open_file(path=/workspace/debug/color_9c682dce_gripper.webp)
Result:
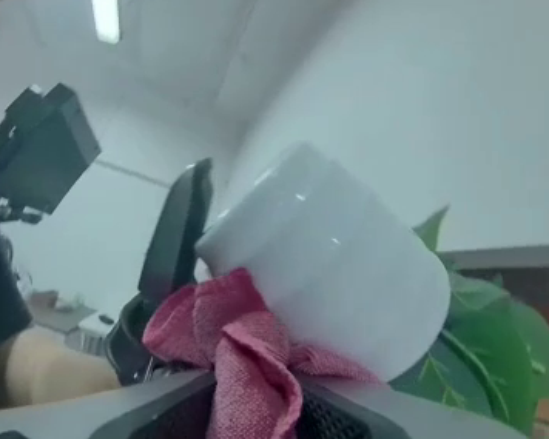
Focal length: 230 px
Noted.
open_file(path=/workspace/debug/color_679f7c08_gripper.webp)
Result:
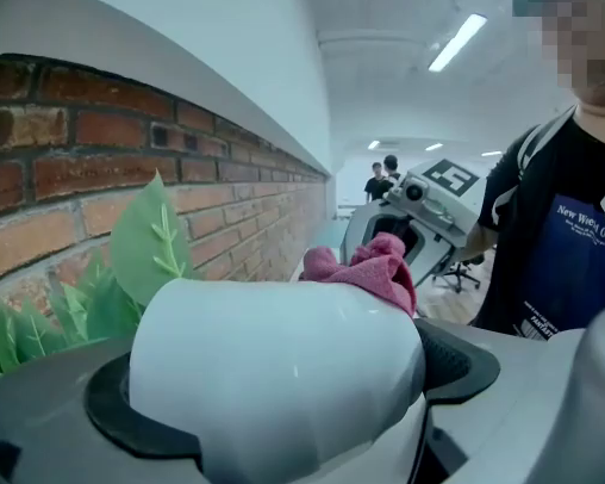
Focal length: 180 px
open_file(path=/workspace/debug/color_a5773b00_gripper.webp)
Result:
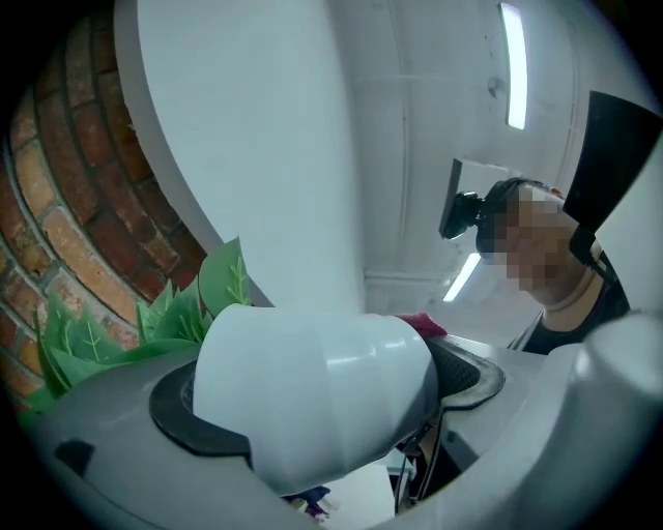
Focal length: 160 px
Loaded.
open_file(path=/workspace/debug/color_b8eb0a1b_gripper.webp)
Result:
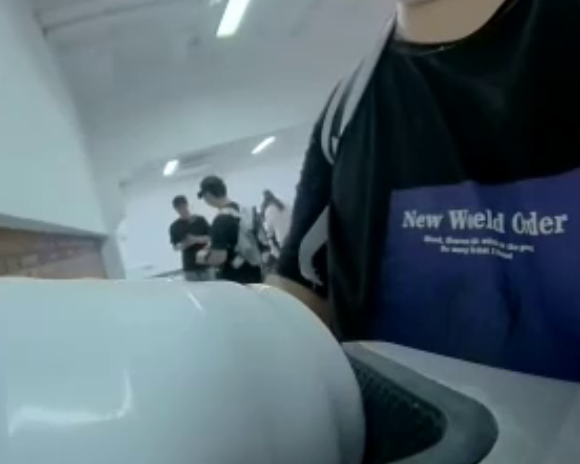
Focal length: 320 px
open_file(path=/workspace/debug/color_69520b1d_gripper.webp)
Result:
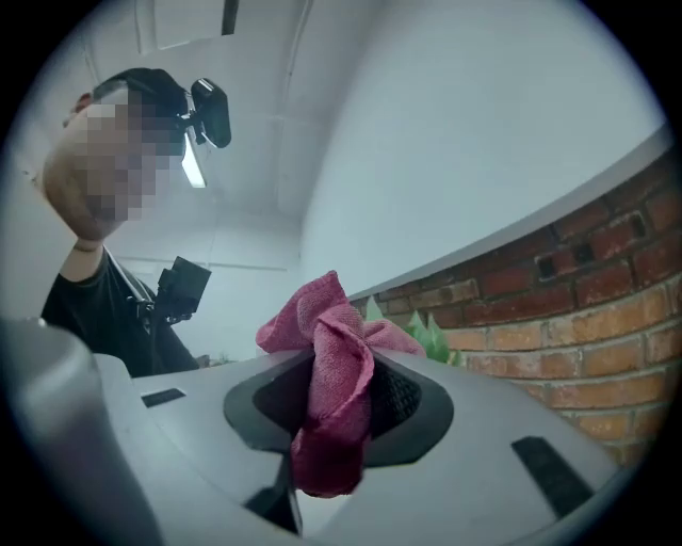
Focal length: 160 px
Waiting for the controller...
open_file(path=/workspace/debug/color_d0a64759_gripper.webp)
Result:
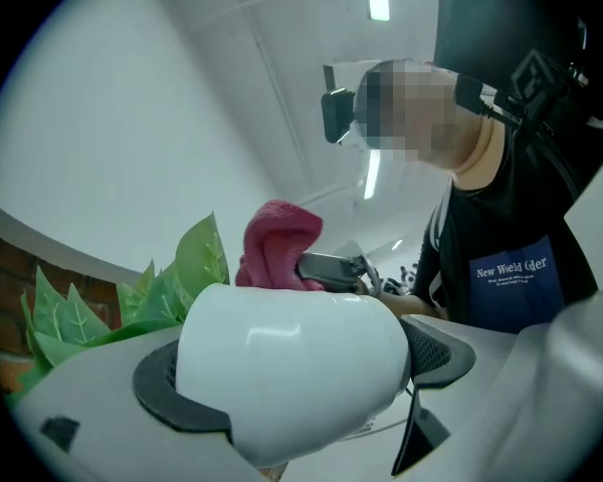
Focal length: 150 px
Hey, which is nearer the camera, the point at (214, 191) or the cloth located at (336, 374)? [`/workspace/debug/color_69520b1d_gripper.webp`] cloth located at (336, 374)
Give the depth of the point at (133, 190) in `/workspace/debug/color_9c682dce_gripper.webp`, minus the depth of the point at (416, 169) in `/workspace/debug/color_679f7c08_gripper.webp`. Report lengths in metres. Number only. 2.03
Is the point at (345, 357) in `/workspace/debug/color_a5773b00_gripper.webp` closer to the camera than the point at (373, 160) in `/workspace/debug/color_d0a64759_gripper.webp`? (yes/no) yes
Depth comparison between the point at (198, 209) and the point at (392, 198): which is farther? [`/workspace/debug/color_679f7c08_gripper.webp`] point at (198, 209)
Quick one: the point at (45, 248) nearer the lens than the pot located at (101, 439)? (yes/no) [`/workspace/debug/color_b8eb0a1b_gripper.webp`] no
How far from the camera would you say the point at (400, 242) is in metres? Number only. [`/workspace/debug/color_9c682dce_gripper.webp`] 0.11
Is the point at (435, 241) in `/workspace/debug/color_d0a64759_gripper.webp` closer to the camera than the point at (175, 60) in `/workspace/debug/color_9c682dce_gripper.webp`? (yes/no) yes
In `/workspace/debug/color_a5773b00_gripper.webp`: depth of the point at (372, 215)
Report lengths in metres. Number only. 2.00
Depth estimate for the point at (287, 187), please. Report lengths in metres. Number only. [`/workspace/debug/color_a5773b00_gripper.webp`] 0.39
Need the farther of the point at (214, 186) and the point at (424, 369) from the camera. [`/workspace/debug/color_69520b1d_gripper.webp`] point at (214, 186)
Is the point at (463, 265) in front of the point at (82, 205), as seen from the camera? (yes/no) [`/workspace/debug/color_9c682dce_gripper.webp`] yes
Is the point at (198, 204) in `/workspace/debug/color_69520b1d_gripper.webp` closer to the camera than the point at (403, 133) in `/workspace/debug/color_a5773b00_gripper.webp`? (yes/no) no
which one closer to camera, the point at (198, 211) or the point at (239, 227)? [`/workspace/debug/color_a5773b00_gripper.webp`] point at (198, 211)
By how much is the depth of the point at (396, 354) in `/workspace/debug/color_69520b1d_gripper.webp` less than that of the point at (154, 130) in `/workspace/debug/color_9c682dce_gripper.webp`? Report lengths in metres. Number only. 2.35
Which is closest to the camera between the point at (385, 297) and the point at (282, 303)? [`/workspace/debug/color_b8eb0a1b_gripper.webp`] point at (282, 303)
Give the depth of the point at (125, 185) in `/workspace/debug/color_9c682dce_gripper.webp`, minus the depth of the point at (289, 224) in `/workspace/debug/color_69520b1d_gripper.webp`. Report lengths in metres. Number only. -0.57
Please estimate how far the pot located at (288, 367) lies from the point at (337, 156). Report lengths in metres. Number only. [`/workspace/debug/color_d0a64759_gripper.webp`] 2.47
